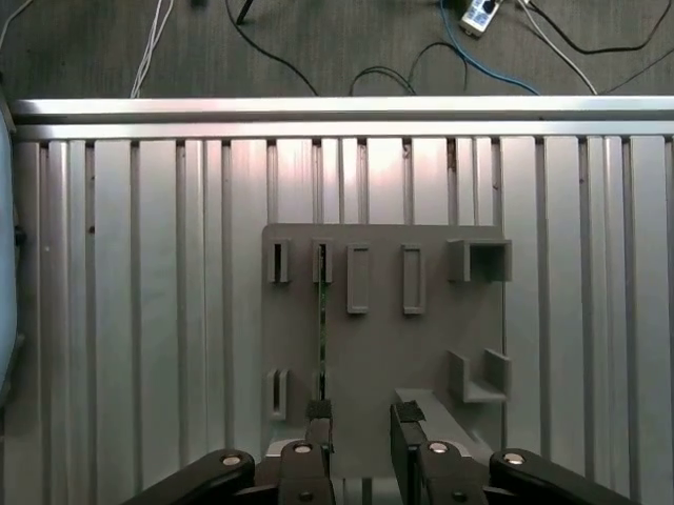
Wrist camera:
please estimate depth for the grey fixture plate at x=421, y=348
0.357 metres.
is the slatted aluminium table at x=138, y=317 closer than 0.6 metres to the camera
Yes.
